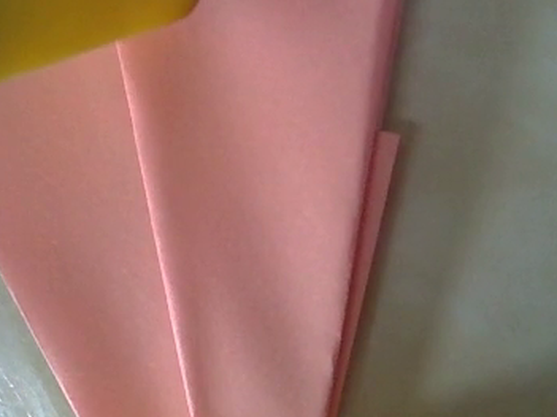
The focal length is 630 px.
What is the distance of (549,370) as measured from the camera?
0.067m

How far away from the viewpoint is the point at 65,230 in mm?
100

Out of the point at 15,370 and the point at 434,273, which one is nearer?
the point at 434,273

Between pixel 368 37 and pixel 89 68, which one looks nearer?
pixel 368 37

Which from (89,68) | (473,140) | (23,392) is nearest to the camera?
(473,140)

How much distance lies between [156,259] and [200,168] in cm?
1.7

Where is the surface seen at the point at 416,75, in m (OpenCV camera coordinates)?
(0.015, -0.014, 0.071)

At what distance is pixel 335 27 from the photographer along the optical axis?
7.2 cm

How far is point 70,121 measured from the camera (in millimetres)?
95

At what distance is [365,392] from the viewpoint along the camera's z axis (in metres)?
0.077

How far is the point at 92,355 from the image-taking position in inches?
3.93

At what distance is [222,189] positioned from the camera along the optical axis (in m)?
0.081

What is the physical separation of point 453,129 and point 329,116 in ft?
0.044

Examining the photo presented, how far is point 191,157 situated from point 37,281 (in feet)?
0.138

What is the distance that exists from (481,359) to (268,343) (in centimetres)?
2.6

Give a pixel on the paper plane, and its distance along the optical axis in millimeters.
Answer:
(243, 210), 80 millimeters

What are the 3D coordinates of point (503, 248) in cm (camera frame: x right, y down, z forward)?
(2.3, 0.4, 6.8)

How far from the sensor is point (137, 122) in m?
0.087
